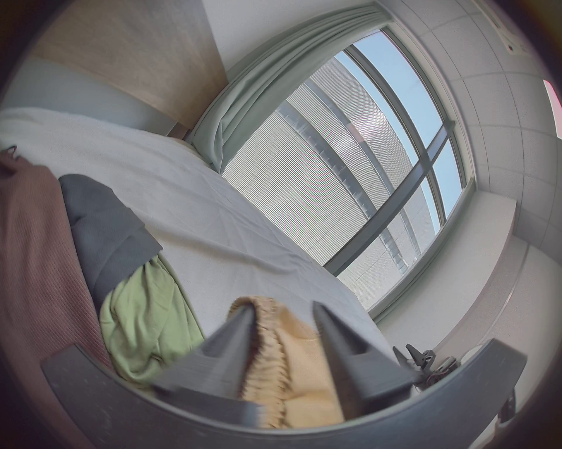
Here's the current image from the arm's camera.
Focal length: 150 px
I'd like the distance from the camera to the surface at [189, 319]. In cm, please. 12.2 centimetres
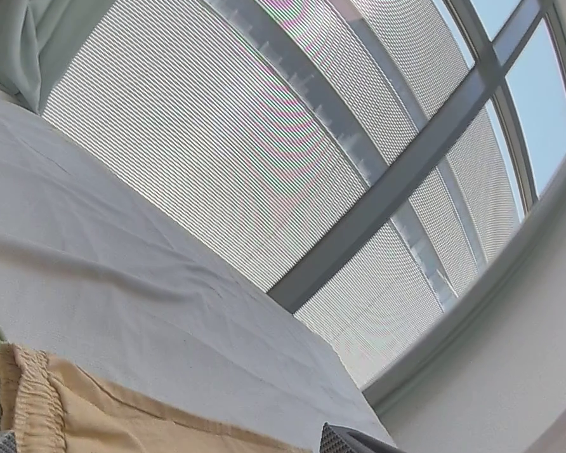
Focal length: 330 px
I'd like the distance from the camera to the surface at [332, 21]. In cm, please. 123.2 centimetres
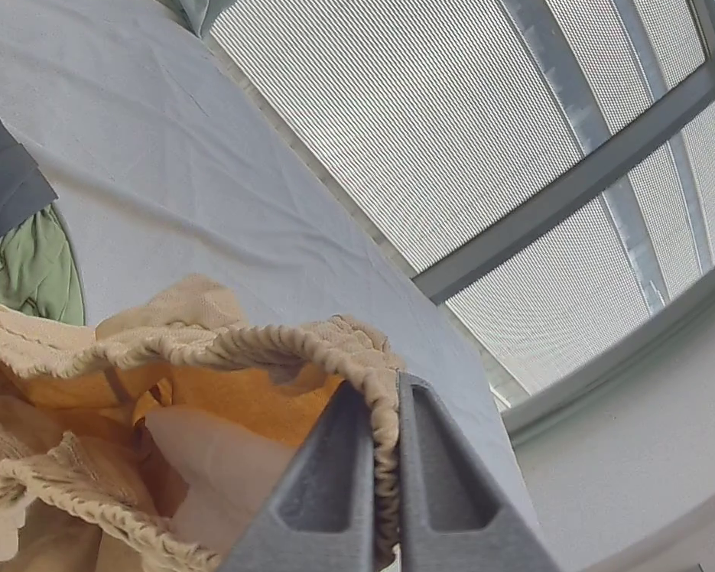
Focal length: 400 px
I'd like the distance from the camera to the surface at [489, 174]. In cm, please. 142.7 centimetres
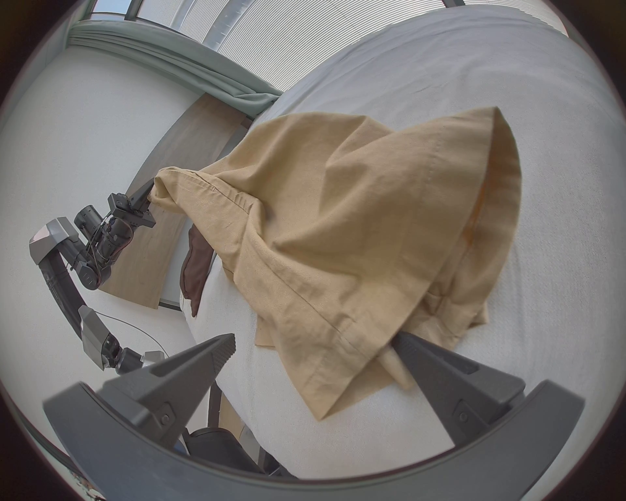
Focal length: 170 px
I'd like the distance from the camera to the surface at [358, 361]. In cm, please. 7.9 centimetres
